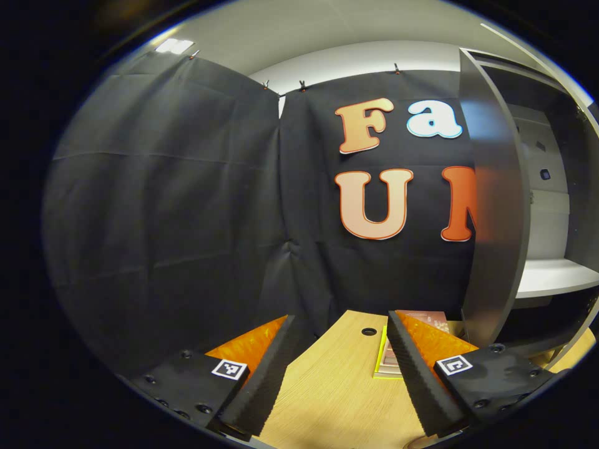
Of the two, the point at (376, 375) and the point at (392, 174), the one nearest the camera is the point at (376, 375).
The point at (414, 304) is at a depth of 25 in.
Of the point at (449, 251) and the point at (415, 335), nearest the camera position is the point at (415, 335).
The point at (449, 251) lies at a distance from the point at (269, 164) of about 33 in.
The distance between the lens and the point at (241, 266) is 28 in.
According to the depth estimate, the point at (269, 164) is 34 in from the camera.
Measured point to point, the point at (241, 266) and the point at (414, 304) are 27 in apart.
